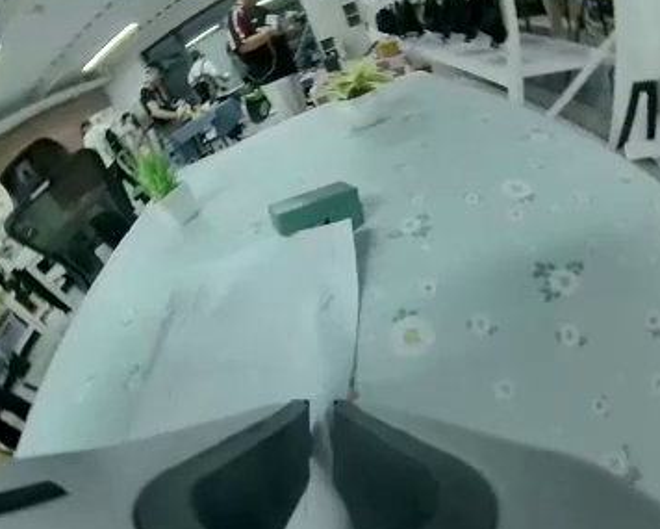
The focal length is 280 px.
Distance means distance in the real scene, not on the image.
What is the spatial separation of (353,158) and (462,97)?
0.188 m

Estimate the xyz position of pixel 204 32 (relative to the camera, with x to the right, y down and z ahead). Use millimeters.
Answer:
(-2348, -4437, 4119)

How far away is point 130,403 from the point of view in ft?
0.537

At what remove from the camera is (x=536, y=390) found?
9.1 cm

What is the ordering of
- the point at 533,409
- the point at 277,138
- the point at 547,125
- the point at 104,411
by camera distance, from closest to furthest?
the point at 533,409 → the point at 104,411 → the point at 547,125 → the point at 277,138

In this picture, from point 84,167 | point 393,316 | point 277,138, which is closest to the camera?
point 393,316

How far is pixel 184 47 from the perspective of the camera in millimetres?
4206

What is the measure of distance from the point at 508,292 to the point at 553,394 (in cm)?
5.3

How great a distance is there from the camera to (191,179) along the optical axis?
520mm

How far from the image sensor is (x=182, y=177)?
576mm

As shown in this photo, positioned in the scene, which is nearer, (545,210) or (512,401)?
(512,401)

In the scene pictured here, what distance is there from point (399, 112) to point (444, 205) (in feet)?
0.775

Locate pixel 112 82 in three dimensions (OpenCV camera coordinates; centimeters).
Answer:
(-432.6, -366.2, 409.2)

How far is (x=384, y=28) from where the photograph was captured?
1.858m

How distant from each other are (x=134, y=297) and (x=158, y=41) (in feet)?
21.424

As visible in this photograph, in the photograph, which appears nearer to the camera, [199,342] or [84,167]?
[199,342]

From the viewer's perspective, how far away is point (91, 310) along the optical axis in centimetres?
30.2

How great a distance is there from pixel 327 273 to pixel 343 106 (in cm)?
26.2

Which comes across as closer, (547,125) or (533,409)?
(533,409)

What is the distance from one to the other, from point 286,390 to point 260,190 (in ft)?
0.840

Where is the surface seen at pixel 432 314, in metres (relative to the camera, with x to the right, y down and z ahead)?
(0.052, 0.025, 0.134)

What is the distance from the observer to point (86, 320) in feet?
0.949

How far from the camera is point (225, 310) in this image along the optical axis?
195 millimetres
